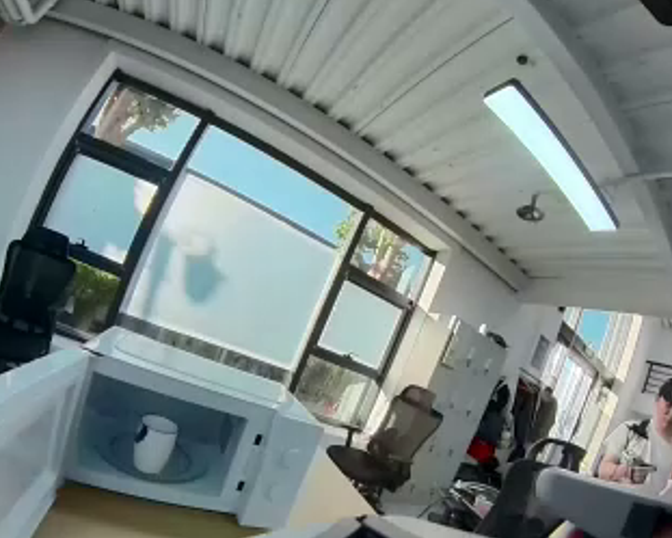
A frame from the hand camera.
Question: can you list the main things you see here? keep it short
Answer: microwave, cup, office chairs, windows, lockers, ceiling light, a person

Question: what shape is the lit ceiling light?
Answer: a long rectangle

Question: Would you say the surface at 260,323 is behind the cup @ 152,444, depth-wise, from the camera's view? (Y/N)
Answer: Y.

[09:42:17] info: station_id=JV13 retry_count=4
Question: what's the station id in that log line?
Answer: the station id is JV13.

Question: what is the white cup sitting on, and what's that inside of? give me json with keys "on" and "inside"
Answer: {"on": "glass turntable", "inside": "microwave"}

